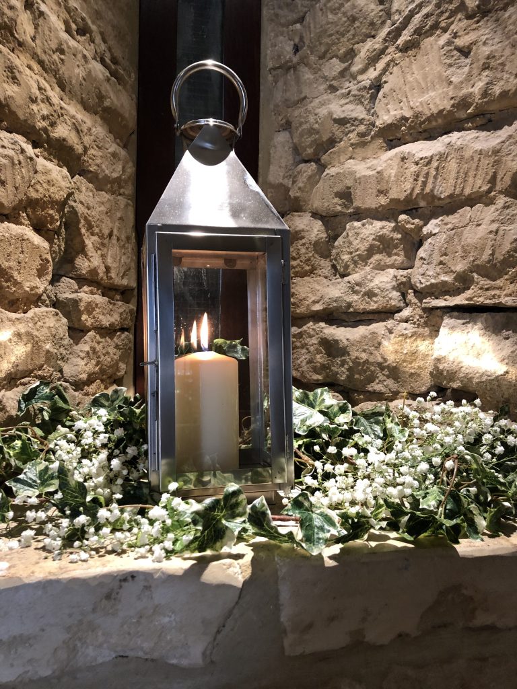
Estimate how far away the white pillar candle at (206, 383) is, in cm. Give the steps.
Opposite edges: (205, 313), (205, 471)
Real size ≈ 24.1 cm
Size in pixels = 471 − 313 = 158 px
Focal length ≈ 570 px
Depth = focal length × real size ÷ size in pixels = 570 × 24.1 ÷ 158 = 86.9 cm
